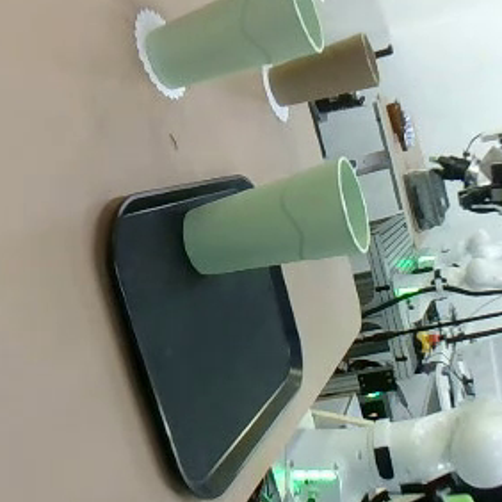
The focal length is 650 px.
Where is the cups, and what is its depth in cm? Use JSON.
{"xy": [278, 218], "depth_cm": 54.6}
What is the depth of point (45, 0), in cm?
45.1
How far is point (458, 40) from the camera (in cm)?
318.2
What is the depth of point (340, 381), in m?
2.68
